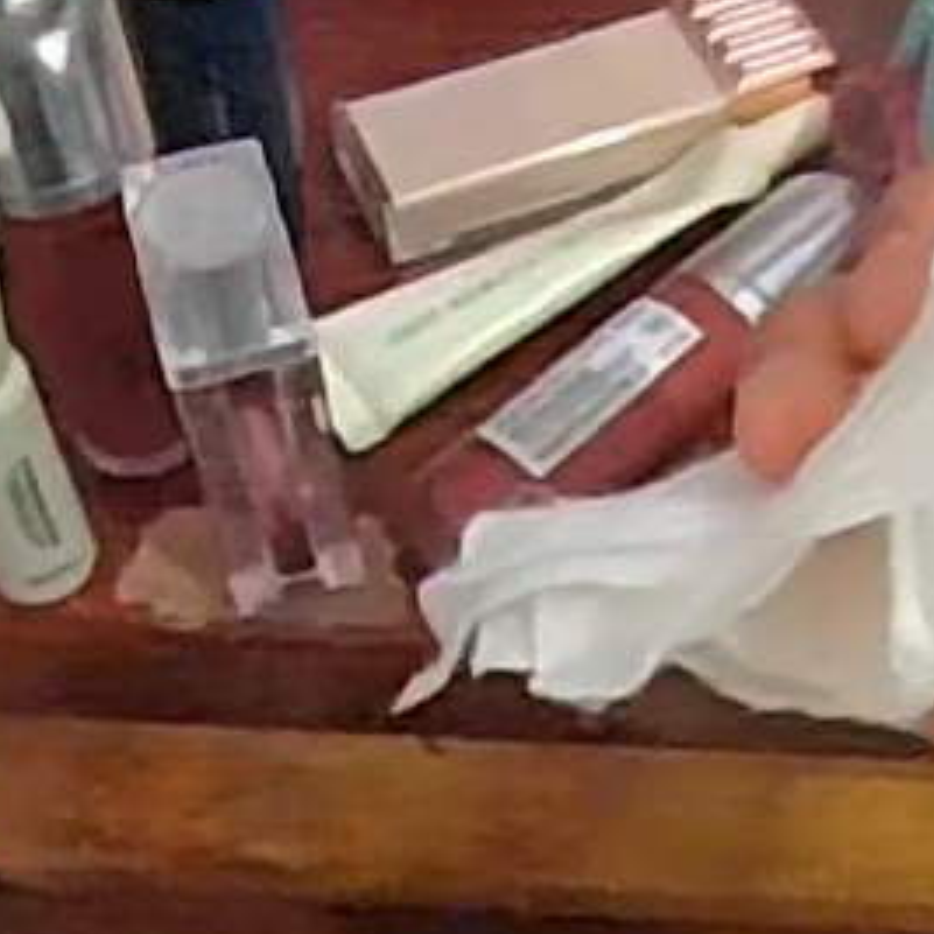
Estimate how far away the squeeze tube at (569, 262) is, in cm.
35.5
